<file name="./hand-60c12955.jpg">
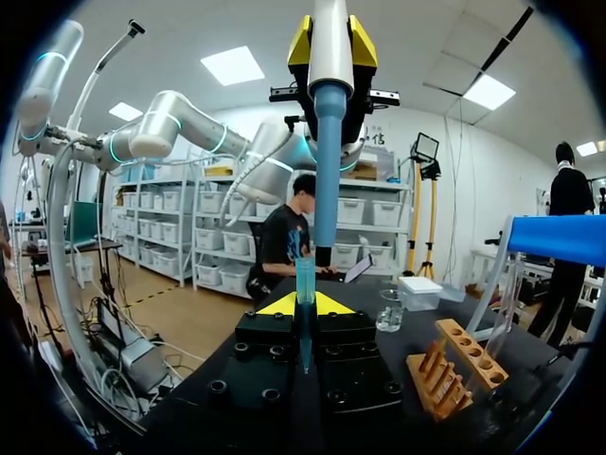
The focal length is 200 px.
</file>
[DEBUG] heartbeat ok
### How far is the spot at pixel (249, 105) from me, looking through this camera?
8.4 feet

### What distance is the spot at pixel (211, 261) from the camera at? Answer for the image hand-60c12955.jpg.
7.7 feet

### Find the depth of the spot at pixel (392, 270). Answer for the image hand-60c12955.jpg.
5.9 feet

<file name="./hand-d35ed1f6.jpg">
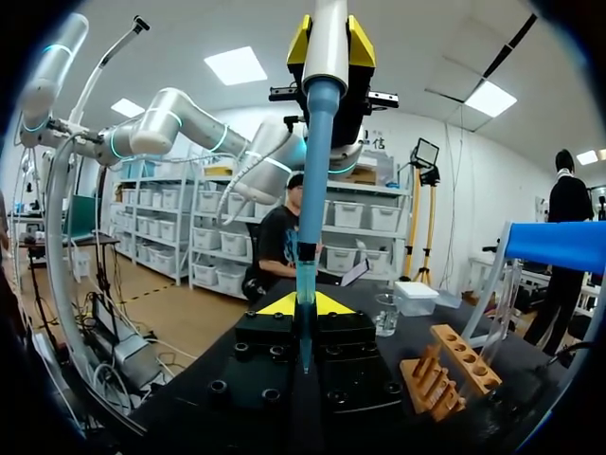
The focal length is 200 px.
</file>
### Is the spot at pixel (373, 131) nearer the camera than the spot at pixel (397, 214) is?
no

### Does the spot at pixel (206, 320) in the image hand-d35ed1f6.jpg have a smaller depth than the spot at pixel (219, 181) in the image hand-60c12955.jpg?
yes

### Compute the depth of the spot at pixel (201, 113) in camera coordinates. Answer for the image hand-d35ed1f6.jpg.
1.5 feet

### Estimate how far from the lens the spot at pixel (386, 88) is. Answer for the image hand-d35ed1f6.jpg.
6.1 feet

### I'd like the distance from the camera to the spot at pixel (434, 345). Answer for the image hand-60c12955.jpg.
0.6 feet

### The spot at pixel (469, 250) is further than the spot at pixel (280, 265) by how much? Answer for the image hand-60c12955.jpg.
2.8 feet

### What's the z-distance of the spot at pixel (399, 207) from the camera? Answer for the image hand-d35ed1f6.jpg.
7.0 feet

